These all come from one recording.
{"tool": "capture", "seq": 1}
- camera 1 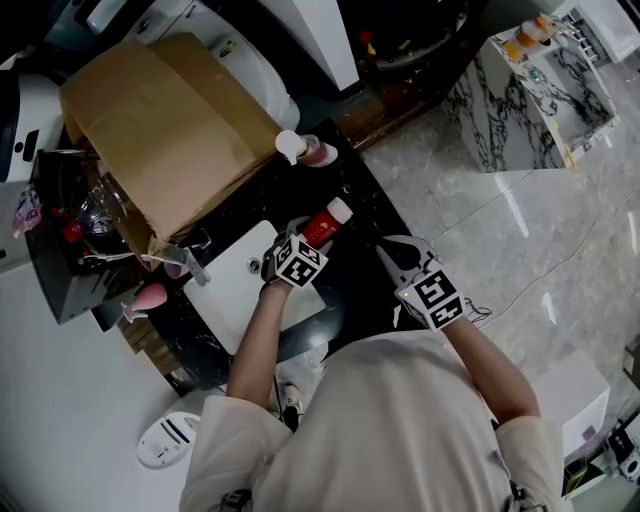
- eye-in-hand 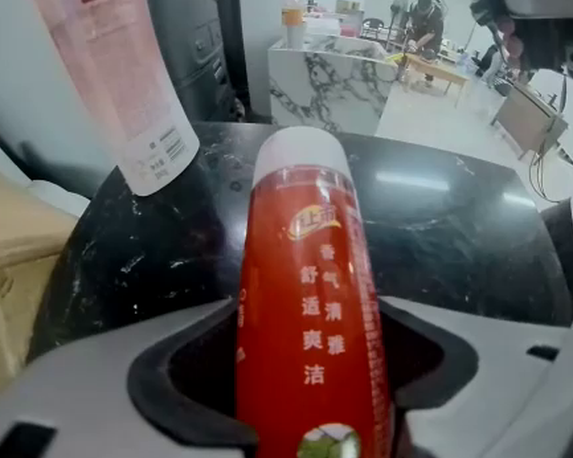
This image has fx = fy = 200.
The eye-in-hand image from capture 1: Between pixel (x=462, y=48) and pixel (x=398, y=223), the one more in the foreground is pixel (x=398, y=223).
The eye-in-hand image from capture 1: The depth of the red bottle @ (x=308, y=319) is 70 mm.
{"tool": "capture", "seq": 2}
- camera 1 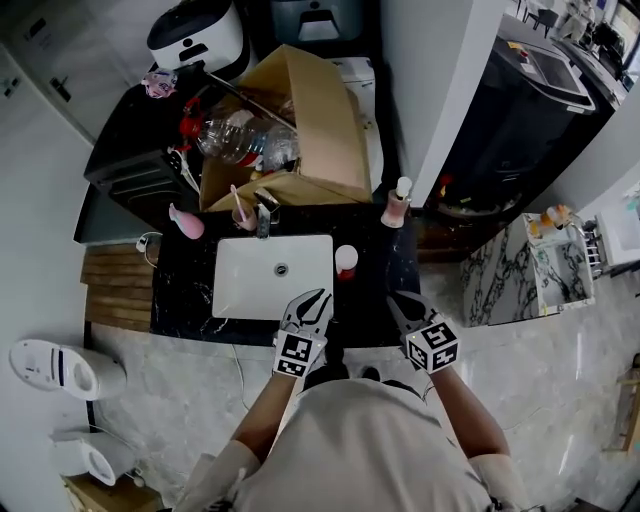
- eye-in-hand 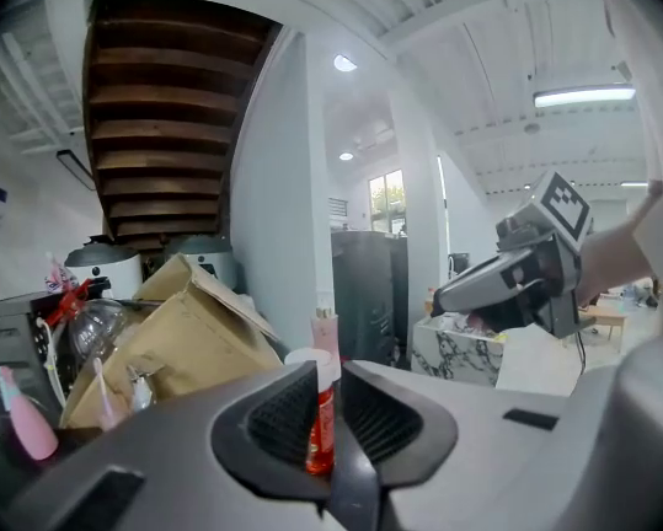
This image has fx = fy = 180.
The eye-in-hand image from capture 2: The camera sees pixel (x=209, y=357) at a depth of 331 mm.
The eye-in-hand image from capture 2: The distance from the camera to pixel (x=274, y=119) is 1056 mm.
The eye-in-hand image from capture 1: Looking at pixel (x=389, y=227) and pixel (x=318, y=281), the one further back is pixel (x=389, y=227).
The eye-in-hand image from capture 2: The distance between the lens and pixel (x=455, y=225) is 5215 mm.
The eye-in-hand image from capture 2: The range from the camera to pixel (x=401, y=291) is 1487 mm.
